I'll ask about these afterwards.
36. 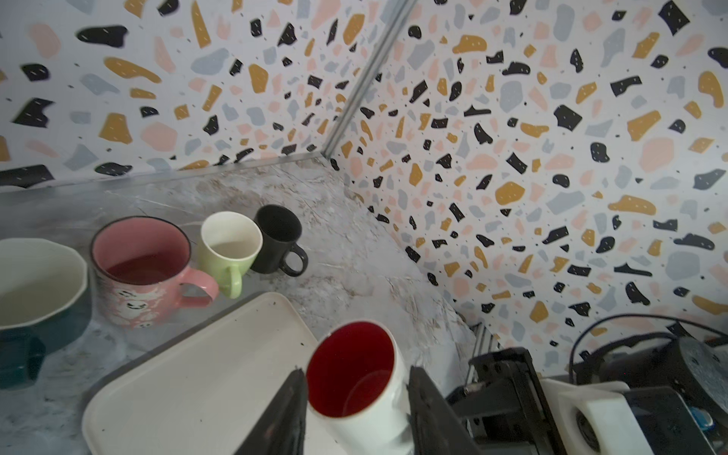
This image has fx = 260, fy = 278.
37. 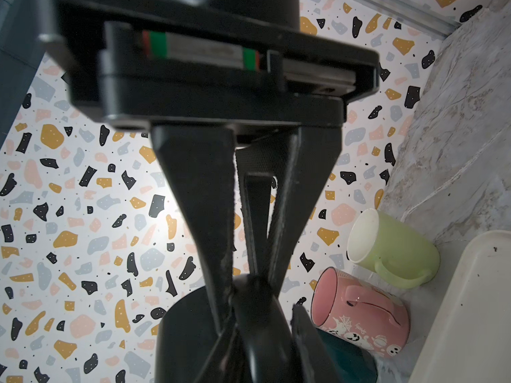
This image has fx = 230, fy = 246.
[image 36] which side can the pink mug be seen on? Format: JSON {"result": "left"}
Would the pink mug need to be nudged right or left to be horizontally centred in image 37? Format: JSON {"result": "left"}
